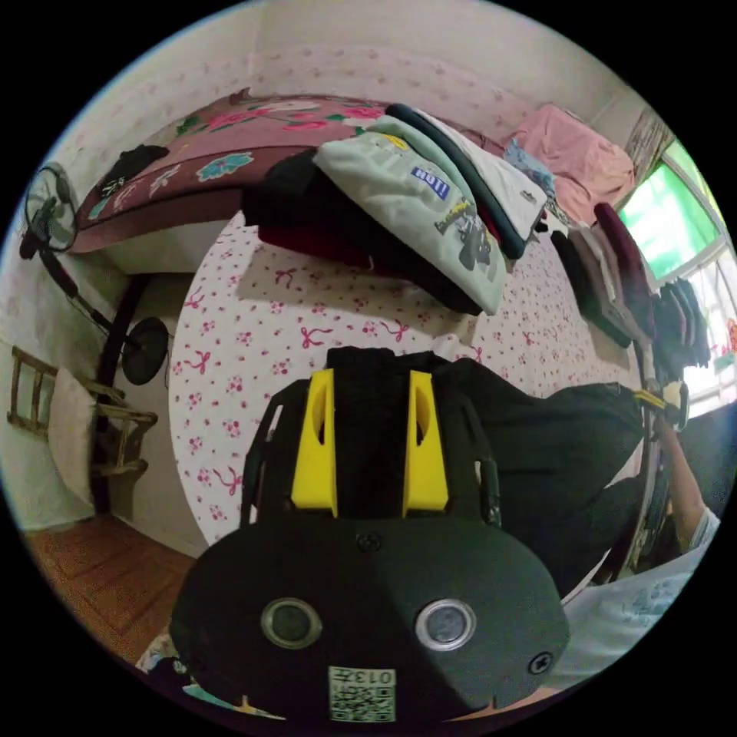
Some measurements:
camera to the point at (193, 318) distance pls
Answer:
Around 191 mm.
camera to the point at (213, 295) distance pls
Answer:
Around 202 mm.
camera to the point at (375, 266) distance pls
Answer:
Around 219 mm.
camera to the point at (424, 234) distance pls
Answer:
Around 162 mm.
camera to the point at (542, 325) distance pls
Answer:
Around 297 mm.
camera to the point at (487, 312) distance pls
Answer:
Around 210 mm.
